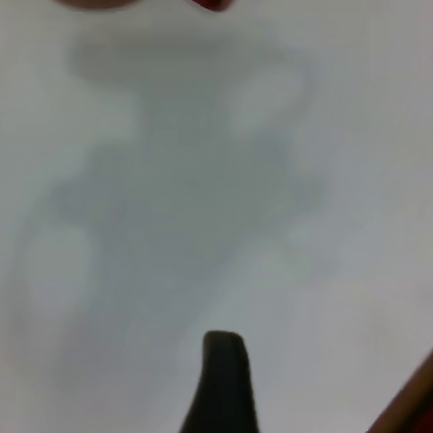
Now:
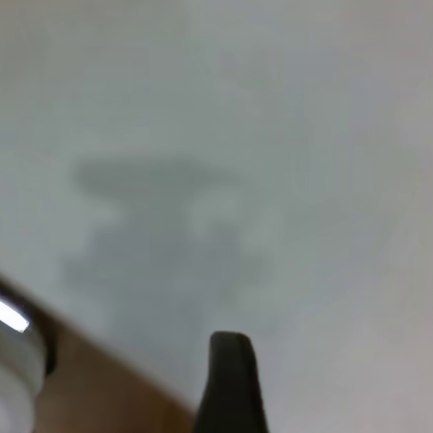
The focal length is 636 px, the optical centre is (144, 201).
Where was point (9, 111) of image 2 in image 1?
out of view
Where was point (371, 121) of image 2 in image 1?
[223, 64]
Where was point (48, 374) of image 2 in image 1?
out of view
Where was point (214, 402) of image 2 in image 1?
on the gripper
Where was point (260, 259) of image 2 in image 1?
[68, 263]
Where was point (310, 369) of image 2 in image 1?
[141, 401]
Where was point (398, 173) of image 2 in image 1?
[261, 138]
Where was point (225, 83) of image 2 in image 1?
[3, 9]
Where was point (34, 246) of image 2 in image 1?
out of view
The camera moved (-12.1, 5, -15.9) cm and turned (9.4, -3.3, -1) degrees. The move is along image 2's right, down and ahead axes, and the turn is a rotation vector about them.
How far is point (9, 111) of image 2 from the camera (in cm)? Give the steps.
In image 1: out of view, so can't triangulate
Estimated depth ≈ 50.6 cm
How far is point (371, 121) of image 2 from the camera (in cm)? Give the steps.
In image 1: (223, 64)
Lens distortion: small
Without the rotation = (223, 64) rotated by (-9.4, 3.3, 1) degrees = (260, 171)
Disparity in x = 260 − 371 = -111 px
Pixels from centre = 260 − 144 = 116 px
Depth = (focal length × move right − pixels from centre × move ahead) / disparity = (636 × (-12.1) − 116 × (-15.9)) / (-111) = (-7695.6 − (-1844.4)) / (-111) = -5851.2 / (-111) = 52.7 cm
